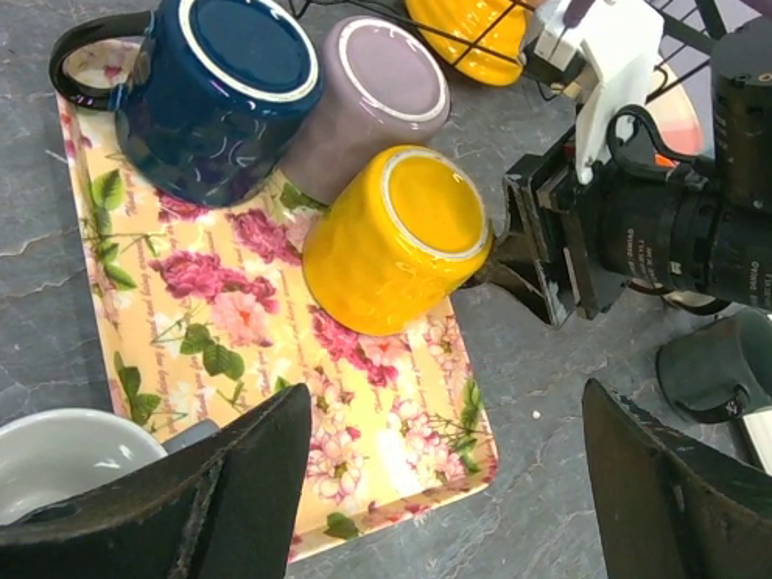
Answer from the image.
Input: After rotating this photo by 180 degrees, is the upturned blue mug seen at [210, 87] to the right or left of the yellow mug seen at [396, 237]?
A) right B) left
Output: A) right
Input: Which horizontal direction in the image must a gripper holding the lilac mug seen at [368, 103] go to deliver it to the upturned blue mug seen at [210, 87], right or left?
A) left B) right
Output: A) left
